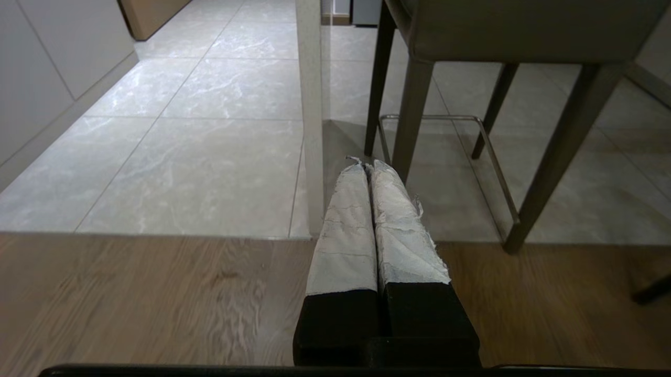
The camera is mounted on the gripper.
How far does the camera sit from point (556, 341)? [mm] Roughly is fine. 780 mm
Need depth of point (241, 159) from the camera. [mm] Roughly is fine. 1205 mm
Estimate depth: point (374, 143). [mm] Roughly is fine. 1210 mm
how far apart point (349, 67) and point (374, 143)
[mm] Roughly is fine. 734 mm
